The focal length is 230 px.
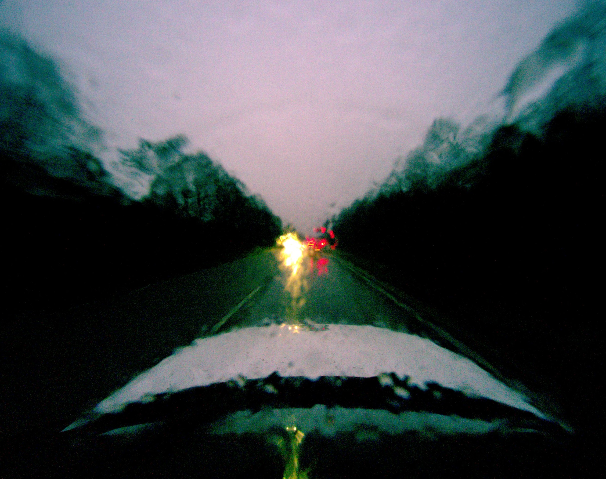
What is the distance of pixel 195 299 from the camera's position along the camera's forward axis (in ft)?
19.5

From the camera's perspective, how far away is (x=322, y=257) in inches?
898

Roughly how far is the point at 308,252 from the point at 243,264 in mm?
9454

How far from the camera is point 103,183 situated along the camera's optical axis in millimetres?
13766

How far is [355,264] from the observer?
43.9ft

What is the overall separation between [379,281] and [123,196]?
1555cm

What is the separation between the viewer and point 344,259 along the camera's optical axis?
17.2 metres

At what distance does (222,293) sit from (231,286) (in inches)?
39.0

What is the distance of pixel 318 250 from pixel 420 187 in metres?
11.4

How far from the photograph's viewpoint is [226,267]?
1264cm

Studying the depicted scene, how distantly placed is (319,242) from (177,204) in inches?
512

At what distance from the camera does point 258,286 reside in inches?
293

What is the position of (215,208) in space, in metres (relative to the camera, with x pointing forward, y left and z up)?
(23.48, 9.50, 3.01)

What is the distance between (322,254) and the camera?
22848 mm

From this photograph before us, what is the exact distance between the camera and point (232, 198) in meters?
32.5

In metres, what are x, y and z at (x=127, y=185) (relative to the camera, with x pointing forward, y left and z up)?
(14.90, 11.80, 3.43)

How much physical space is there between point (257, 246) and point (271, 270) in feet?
93.7

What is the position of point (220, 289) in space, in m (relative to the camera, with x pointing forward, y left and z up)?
(7.04, 2.68, -1.59)
